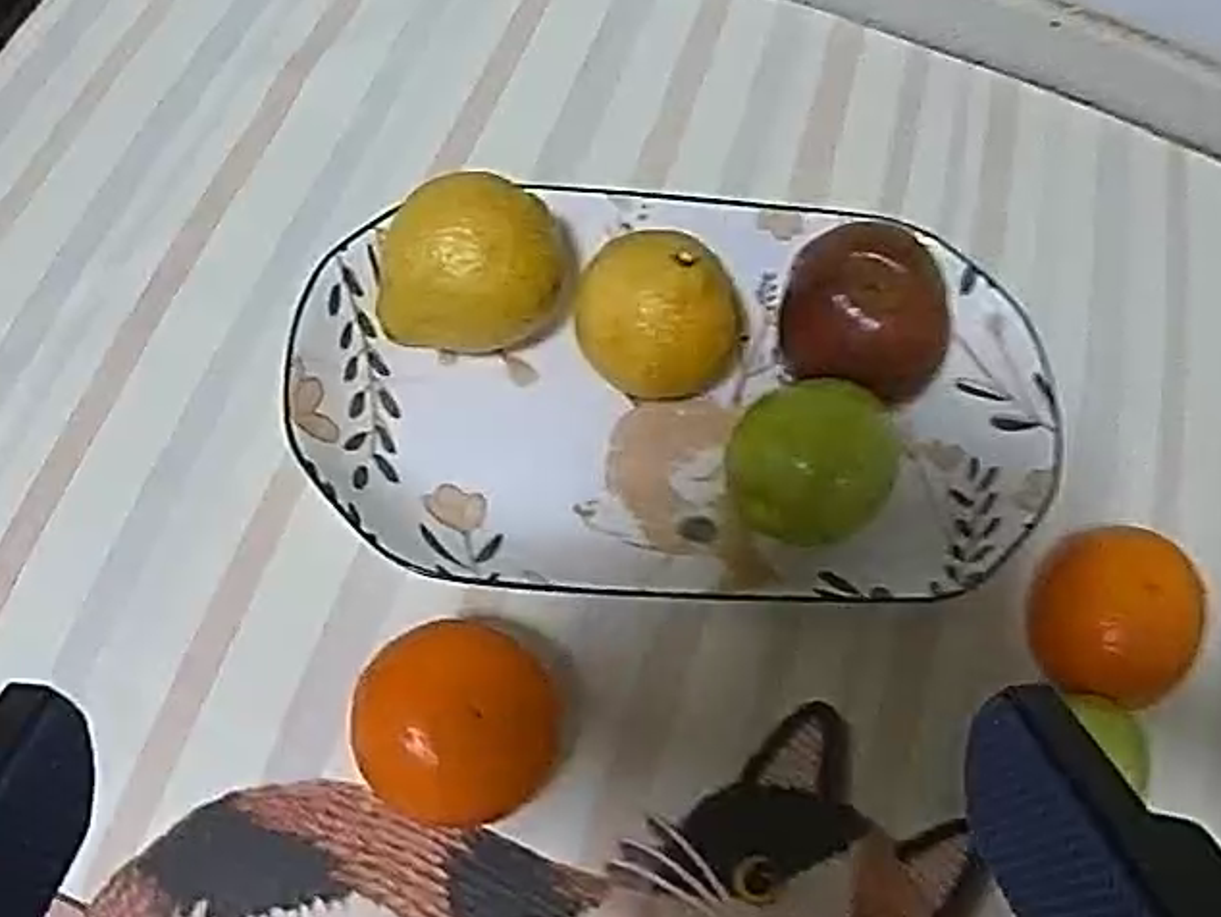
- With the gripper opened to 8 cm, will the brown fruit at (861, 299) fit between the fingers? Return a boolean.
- True
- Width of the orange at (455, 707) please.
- 6.0 cm.
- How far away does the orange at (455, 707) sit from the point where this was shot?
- 32.6 cm.
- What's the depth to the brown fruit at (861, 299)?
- 38.8 cm.
